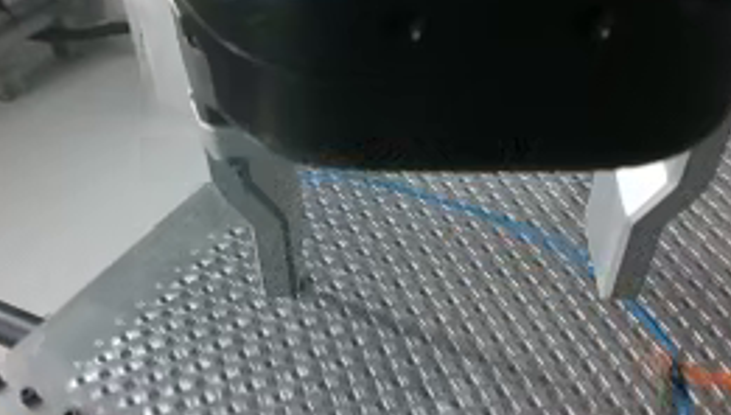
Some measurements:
> Is the camera more than 100 cm away from the spot at x=18, y=23? Yes or no?
yes
> From the camera's point of view, is the spot at x=166, y=152 or the spot at x=452, y=304 farther away? Answer in a sentence.
Comparing the spot at x=452, y=304 with the spot at x=166, y=152, the object at greater depth is the spot at x=166, y=152.
> I'm wondering how far the spot at x=387, y=332 is from the spot at x=18, y=23. Answer in a sentence.
Going straight from the spot at x=18, y=23 to the spot at x=387, y=332 covers 190.8 cm.
> Tell me how far into the scene the spot at x=387, y=332 sits, measured from the camera. Answer in a sentence.
The depth of the spot at x=387, y=332 is 55.0 cm.
> distance camera the spot at x=99, y=301
Answer in a sentence.
In this image, the depth of the spot at x=99, y=301 is roughly 59.5 cm.
> what depth is the spot at x=530, y=194 at
Answer in a sentence.
The camera sees the spot at x=530, y=194 at a depth of 65.6 cm.
> Estimate how far from the lens the spot at x=130, y=368 is. Answer in a sentence.
The distance between the lens and the spot at x=130, y=368 is 54.4 cm.
> How much is the distance from the spot at x=99, y=301 to the spot at x=530, y=194? Reply in plain English.
Straight-line distance, the spot at x=99, y=301 to the spot at x=530, y=194: 32.7 cm.
